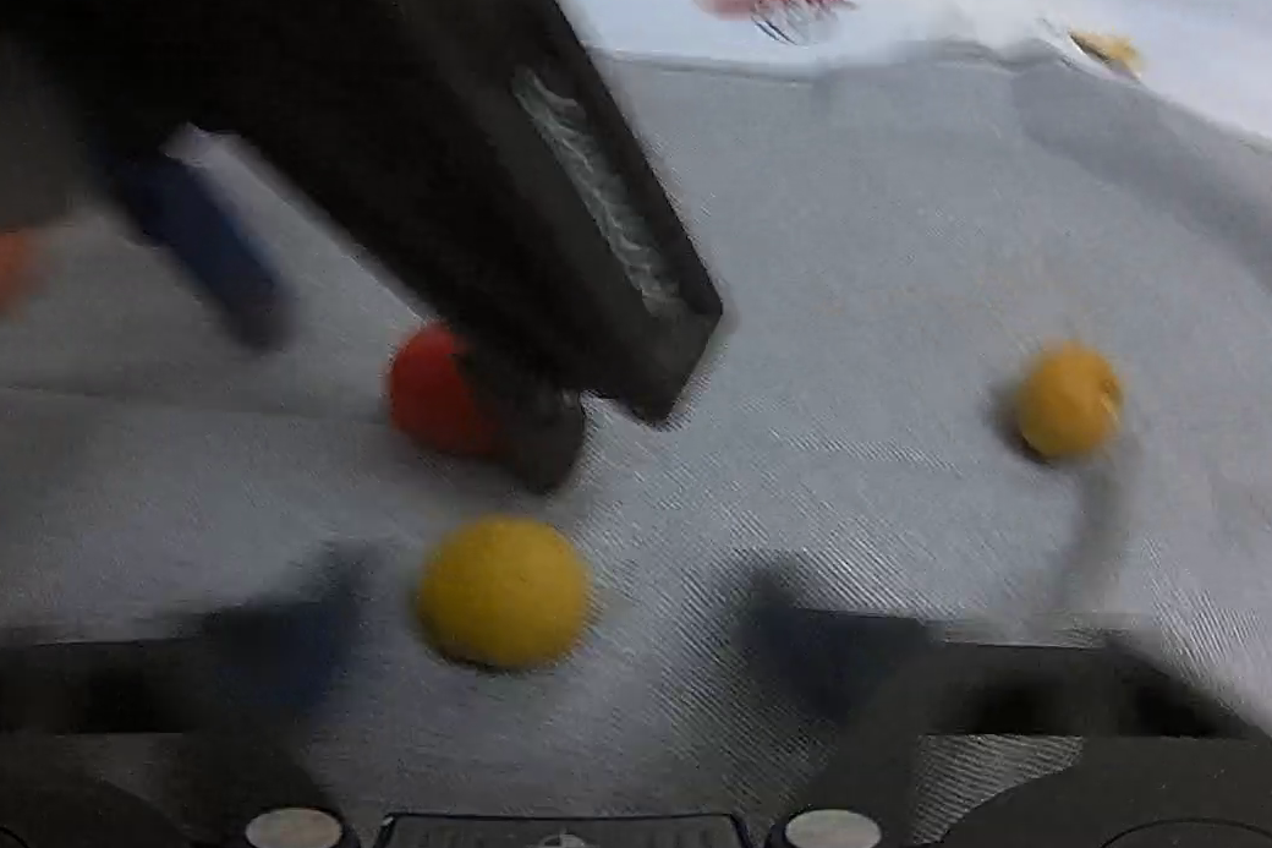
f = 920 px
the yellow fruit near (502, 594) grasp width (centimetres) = 2.8
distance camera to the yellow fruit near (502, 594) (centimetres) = 13.7
